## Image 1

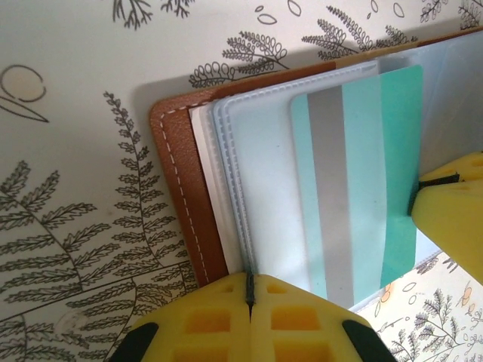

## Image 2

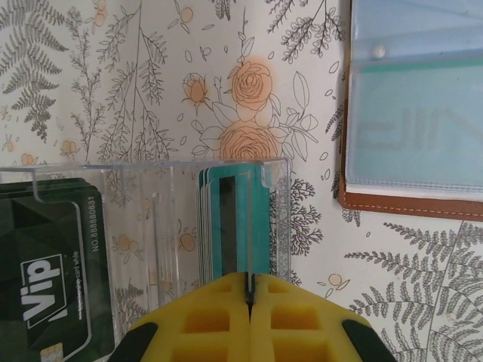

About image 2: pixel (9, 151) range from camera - 28 cm
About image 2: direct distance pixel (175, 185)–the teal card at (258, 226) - 7 cm
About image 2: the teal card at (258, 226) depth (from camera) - 16 cm
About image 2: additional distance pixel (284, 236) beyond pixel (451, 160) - 5 cm
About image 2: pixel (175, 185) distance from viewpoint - 20 cm
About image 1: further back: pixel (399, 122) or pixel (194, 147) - pixel (399, 122)
